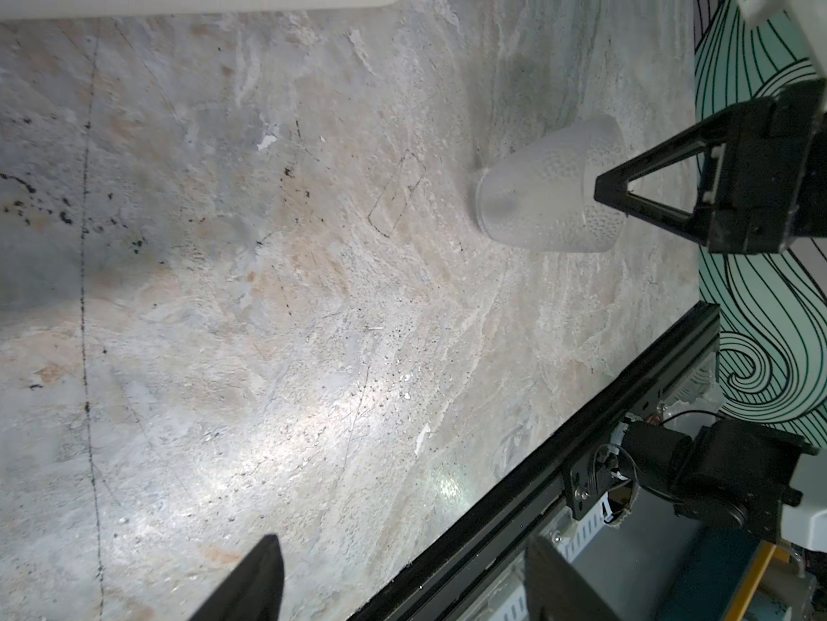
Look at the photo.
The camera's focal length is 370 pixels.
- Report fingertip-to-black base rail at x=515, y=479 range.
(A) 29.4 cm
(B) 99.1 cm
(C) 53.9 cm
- (A)
